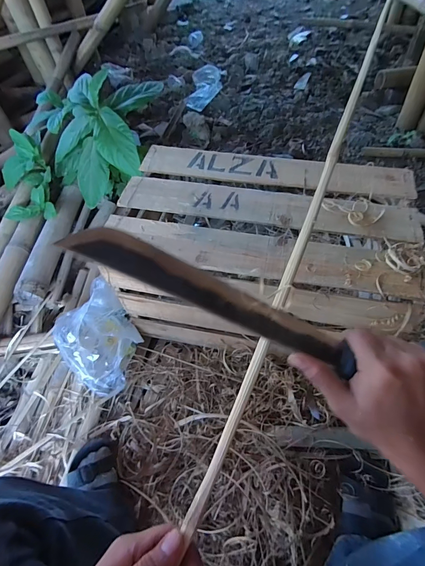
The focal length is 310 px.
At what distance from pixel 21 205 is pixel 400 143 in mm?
1437

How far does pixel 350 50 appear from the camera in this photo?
1769 mm

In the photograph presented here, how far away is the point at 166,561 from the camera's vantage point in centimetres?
21.2

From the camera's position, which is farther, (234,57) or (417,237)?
(234,57)

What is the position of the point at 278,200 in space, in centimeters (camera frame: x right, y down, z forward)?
(13.3, -16.7, 62.1)

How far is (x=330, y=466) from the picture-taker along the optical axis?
2.129 feet

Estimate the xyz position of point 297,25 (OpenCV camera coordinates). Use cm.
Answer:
(57.3, -173.9, 207.8)

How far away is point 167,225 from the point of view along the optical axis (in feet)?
1.97

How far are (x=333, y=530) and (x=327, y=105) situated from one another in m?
1.64

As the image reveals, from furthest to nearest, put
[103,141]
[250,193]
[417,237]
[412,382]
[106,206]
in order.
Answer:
[106,206]
[103,141]
[250,193]
[417,237]
[412,382]

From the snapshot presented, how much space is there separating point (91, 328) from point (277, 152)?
1.07 meters

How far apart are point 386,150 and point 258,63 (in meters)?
1.01

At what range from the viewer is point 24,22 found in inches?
53.16

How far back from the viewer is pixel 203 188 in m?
0.65

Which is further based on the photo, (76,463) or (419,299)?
(76,463)

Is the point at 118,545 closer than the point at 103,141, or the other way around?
the point at 118,545

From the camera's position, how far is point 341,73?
5.133 ft

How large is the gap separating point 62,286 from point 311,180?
28.89 inches

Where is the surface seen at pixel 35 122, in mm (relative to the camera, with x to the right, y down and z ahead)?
(-663, -600, 1151)

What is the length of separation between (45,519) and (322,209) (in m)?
0.62

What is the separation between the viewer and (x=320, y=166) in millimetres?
663

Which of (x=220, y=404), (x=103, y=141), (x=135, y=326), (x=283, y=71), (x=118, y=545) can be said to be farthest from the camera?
(x=283, y=71)

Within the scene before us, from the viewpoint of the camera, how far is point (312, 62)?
5.540 ft
